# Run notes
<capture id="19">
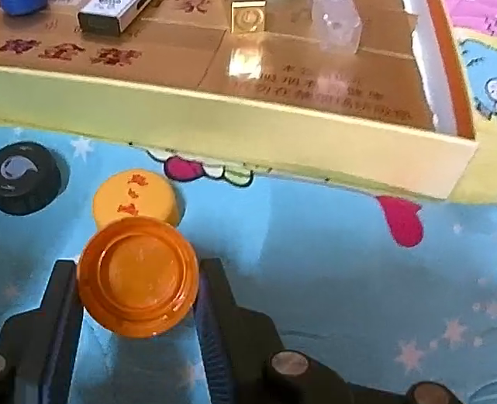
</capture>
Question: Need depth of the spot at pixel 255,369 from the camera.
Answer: 0.08 m.

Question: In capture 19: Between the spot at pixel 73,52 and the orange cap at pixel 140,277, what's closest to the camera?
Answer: The orange cap at pixel 140,277.

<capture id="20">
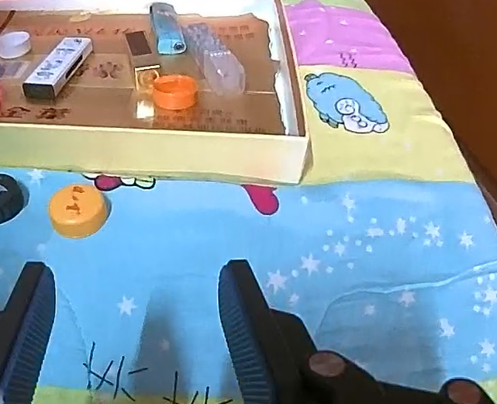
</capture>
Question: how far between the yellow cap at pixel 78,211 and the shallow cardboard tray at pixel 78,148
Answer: 0.04 m.

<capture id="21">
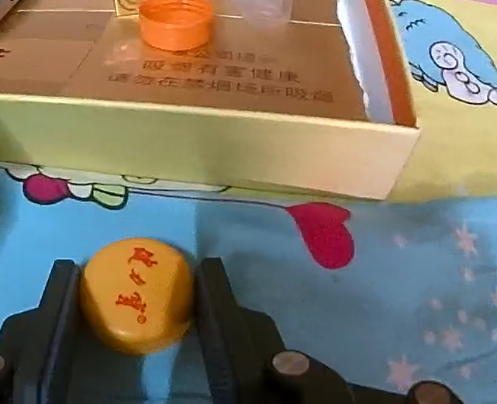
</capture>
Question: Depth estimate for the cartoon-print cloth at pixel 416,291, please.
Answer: 0.13 m.

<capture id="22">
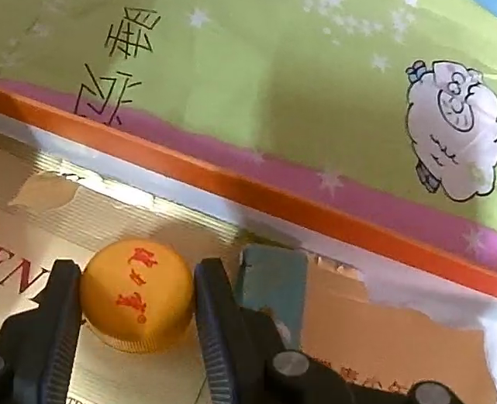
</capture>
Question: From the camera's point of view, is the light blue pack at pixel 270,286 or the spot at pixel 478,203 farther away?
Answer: The spot at pixel 478,203.

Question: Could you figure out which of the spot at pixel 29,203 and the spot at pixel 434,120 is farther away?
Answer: The spot at pixel 434,120.

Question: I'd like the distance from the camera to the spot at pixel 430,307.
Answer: 0.16 m.

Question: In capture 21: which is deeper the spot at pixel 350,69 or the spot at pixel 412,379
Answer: The spot at pixel 350,69.

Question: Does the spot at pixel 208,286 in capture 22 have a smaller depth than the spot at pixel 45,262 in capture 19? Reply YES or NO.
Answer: YES.

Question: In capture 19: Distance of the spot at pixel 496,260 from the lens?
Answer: 0.17 m.

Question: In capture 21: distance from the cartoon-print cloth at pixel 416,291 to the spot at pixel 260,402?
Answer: 0.07 m.

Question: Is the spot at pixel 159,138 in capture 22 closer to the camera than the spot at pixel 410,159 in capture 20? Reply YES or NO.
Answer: YES.

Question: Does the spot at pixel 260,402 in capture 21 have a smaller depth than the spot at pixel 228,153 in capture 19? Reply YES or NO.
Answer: YES.

